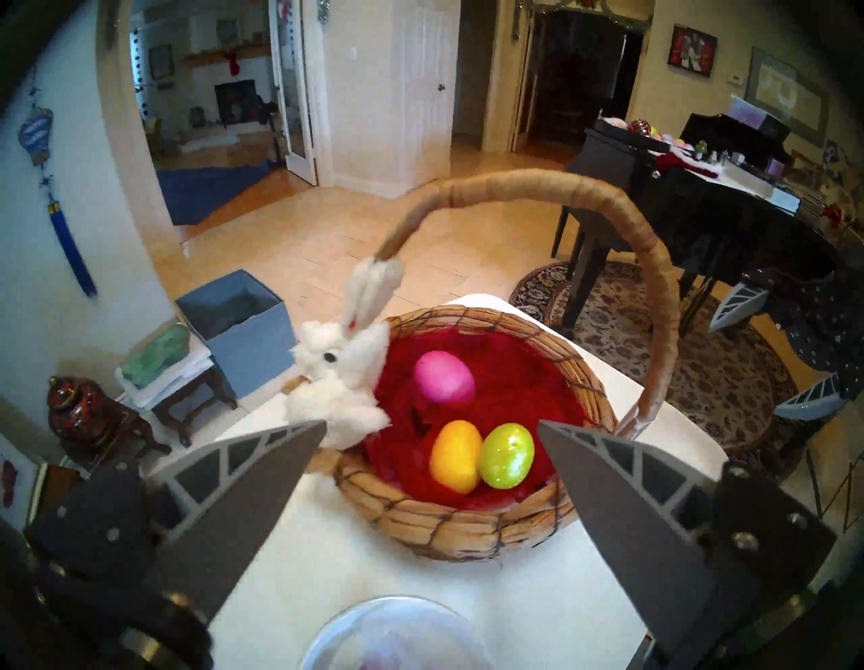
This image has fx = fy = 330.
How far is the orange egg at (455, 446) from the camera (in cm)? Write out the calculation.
True size: about 4.8 cm
Opposite edges: (452, 491), (458, 420)
Size in the image = sqrt((458 - 452)^2 + (491 - 420)^2) = 71 px
Distance = focal length * true size / size in the image = 330 * 4.8 / 71 = 22.3 cm
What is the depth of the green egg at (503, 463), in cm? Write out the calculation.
True size: about 4.4 cm
Opposite edges: (495, 488), (517, 423)
Size in the image = sqrt((517 - 495)^2 + (488 - 423)^2) = 69 px
Distance = focal length * true size / size in the image = 330 * 4.4 / 69 = 21.0 cm
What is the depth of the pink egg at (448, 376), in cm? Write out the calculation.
True size: about 4.8 cm
Opposite edges: (414, 378), (473, 375)
Size in the image = sqrt((473 - 414)^2 + (378 - 375)^2) = 59 px
Distance = focal length * true size / size in the image = 330 * 4.8 / 59 = 26.8 cm
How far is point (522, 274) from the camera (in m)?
2.11
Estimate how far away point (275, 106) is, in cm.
336.3
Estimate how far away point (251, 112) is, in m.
3.78
